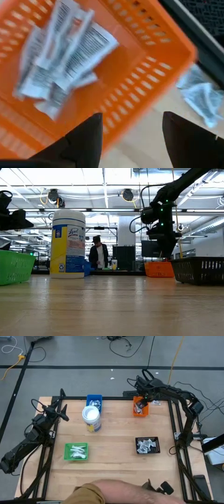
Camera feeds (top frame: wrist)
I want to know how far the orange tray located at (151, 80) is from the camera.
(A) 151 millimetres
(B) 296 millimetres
A
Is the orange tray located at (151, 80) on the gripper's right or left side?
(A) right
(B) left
A
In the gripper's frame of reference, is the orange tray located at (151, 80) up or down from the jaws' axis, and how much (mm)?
7 millimetres up
